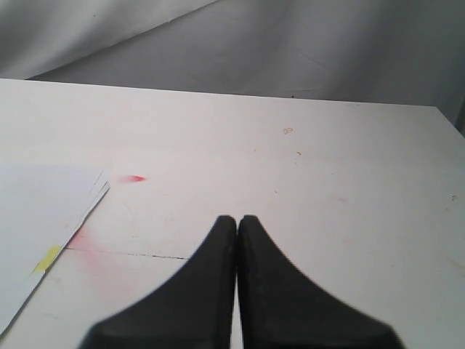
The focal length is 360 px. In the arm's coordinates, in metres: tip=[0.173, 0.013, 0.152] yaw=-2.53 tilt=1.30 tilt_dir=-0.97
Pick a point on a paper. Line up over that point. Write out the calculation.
Paper: at (36, 219)
Going straight down, the gripper lands: below the image
Offset right in the image ≈ -0.194 m
Offset up in the image ≈ 0.190 m
Image right, in the arm's axes = (cos(yaw), sin(yaw)) = (cos(-2.53), sin(-2.53)) = (-0.819, -0.574)
Image up, in the arm's axes = (-sin(yaw), cos(yaw)) = (0.574, -0.819)
Move = offset right × image right + offset up × image up = -0.194 × (-0.819, -0.574) + 0.190 × (0.574, -0.819) = (0.268, -0.044) m
New position = tip + move = (0.173, 0.013) + (0.268, -0.044) = (0.441, -0.031) m
Distance to move = √(0.268² + (-0.044)²) = 0.272 m
Lined up to begin with (within 0.02 m)? 0.272 ≥ 0.02, so no
